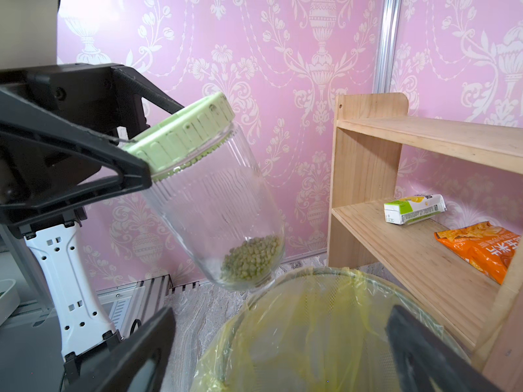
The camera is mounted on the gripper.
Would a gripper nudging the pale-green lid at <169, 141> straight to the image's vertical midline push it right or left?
right
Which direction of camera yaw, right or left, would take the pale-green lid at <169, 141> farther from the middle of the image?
right
